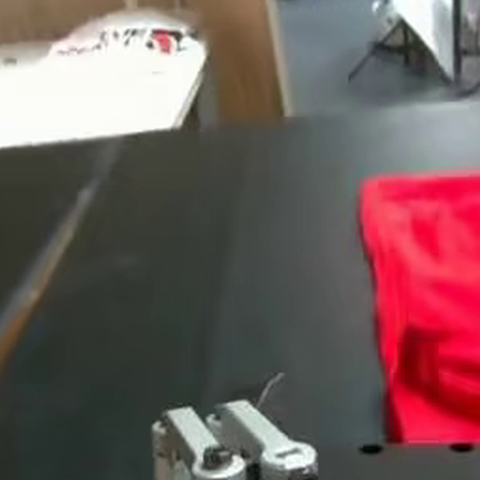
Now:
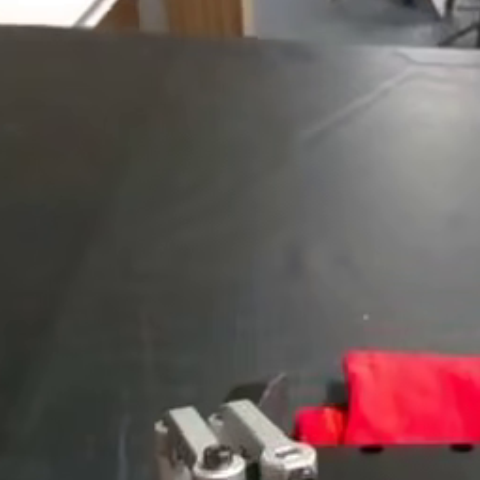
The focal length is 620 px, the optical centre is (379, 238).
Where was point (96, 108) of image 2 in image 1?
[209, 175]
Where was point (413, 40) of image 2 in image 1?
[430, 99]
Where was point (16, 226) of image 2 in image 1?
[183, 244]
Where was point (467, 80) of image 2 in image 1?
[458, 120]
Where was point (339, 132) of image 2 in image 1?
[372, 167]
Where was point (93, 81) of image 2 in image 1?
[202, 159]
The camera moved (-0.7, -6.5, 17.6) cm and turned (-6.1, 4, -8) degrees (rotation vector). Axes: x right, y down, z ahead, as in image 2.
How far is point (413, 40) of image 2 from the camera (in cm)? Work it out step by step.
Same point in image 1: (430, 99)
Lens distortion: small
With the camera's turn undone = (430, 99) rotated by (6.1, -4, 8) degrees = (412, 34)
Parallax in y = 34 - 40 = -6 px, too small to triangulate
Depth by eye ≈ 282.3 cm
